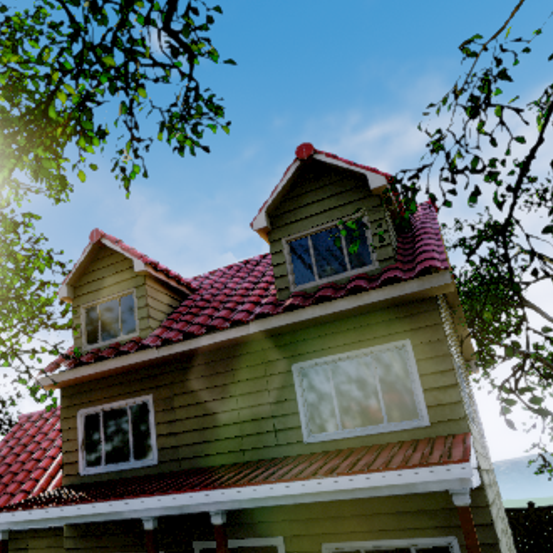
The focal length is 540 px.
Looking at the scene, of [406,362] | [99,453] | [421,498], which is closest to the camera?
[421,498]

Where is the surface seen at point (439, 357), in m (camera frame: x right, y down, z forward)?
(2.48, 1.31, 8.90)

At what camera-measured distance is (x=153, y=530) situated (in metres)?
7.69

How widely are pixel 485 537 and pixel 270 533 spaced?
3.21m

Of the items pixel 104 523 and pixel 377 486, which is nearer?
pixel 377 486

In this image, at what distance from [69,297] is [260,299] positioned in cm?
460

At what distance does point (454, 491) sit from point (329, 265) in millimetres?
4616

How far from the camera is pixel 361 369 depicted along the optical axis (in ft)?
30.5

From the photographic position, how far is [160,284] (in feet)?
39.4

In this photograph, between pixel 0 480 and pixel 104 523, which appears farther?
pixel 0 480

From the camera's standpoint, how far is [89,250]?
12.0 meters

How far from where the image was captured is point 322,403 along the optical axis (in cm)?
933

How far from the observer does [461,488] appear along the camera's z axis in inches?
253

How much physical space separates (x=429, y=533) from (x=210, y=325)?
4857 millimetres

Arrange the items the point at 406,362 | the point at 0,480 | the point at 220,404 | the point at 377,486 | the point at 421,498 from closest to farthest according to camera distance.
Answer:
the point at 377,486 < the point at 421,498 < the point at 406,362 < the point at 220,404 < the point at 0,480

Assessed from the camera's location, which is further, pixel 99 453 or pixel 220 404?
pixel 99 453

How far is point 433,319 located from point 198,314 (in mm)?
4668

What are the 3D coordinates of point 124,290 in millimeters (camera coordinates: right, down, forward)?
(-3382, 315, 11585)

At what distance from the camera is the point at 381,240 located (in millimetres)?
7264

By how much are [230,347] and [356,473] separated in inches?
160

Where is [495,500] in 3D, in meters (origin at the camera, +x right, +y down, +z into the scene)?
(4.03, 4.25, 10.61)

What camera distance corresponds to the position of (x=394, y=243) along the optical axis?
10.3 metres

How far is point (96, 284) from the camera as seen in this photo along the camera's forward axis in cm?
1193
